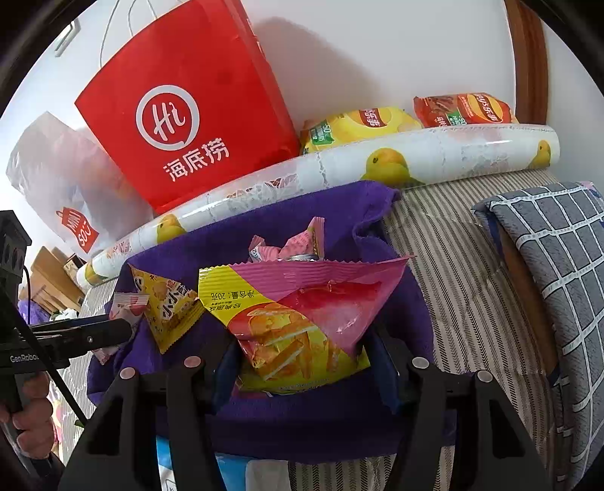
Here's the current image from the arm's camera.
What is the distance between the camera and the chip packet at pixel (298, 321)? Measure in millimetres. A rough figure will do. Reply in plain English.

The distance from the camera to the chip packet at pixel (298, 321) is 89 millimeters.

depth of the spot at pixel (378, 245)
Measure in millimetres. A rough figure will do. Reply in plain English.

In camera coordinates, the spot at pixel (378, 245) has a depth of 158 millimeters.

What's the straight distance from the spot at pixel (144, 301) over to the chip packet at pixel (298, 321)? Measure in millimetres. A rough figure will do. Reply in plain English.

Straight-line distance, the spot at pixel (144, 301) to the chip packet at pixel (298, 321): 152 millimeters.

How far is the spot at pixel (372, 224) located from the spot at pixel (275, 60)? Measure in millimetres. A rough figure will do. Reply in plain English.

The spot at pixel (372, 224) and the spot at pixel (275, 60) sit about 285 millimeters from each other.

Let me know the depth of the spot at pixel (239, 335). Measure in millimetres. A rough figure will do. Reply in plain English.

The range from the camera to the spot at pixel (239, 335) is 88 millimeters.

